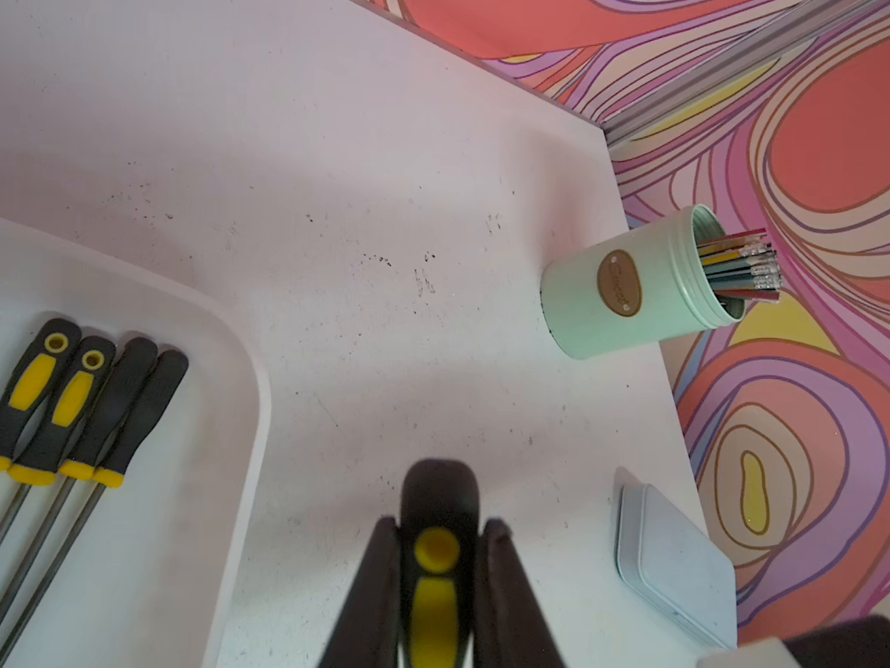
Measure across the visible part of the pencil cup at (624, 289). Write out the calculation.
True size ≈ 15.3 cm
Edge pixels: (543, 313), (702, 267)
Size in pixels = sqrt((702 - 543)^2 + (313 - 267)^2) = 166 px
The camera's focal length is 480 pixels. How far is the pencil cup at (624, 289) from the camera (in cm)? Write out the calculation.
Distance from the camera = focal length * true size / size in pixels = 480 * 15.3 / 166 = 44.2 cm
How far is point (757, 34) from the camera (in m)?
0.63
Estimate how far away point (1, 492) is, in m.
0.20
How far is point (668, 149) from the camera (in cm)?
72.7
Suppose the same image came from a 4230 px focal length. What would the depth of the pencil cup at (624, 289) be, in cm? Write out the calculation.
Distance from the camera = focal length * true size / size in pixels = 4230 * 15.3 / 166 = 389.9 cm
